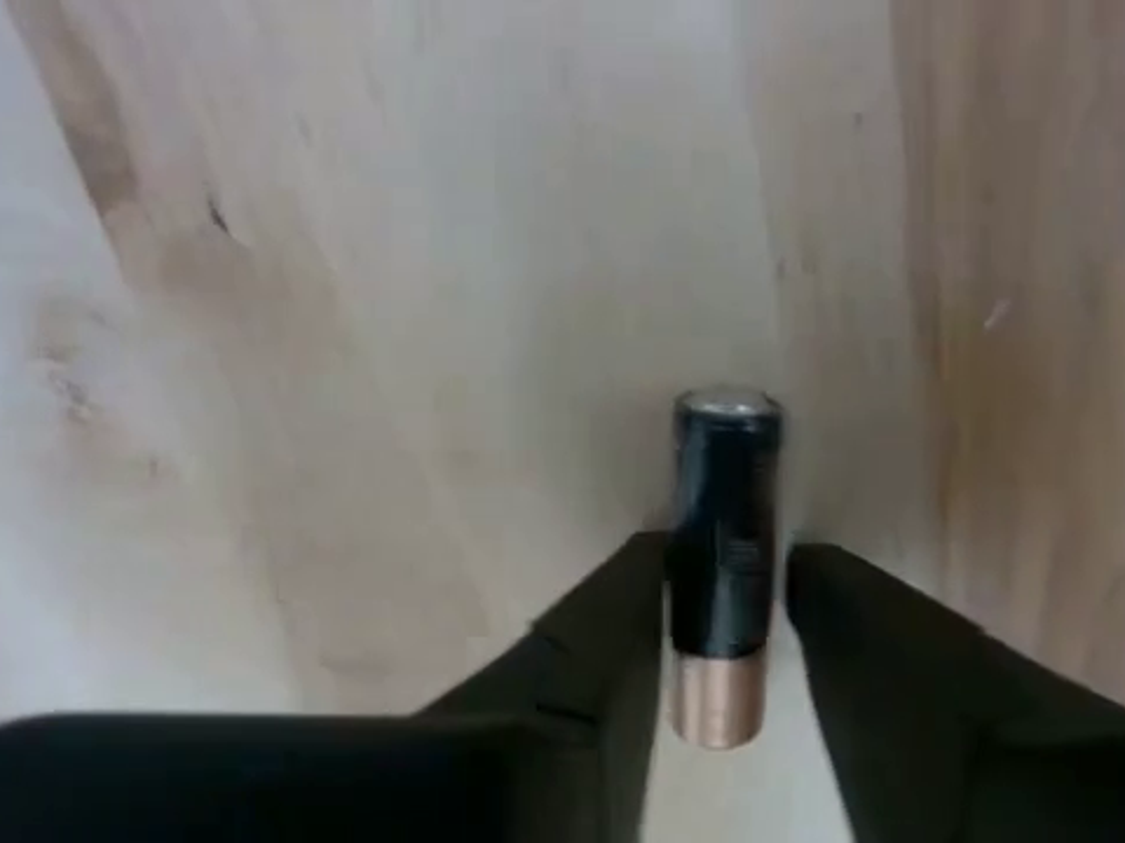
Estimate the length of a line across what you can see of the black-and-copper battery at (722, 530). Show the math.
Physical size ≈ 4.7 cm
Opposite edges: (709, 745), (732, 388)
Size in pixels = √((732 - 709)² + (745 - 388)²) = 358 px
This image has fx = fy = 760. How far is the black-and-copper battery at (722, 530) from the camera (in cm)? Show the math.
Depth = focal length · physical size / size in pixels = 760 · 4.7 / 358 = 10.0 cm
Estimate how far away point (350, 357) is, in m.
0.101
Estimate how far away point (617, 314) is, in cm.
9.6
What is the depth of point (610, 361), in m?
0.098
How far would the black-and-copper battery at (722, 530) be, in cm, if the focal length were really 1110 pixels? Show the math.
Depth = focal length · physical size / size in pixels = 1110 · 4.7 / 358 = 14.6 cm
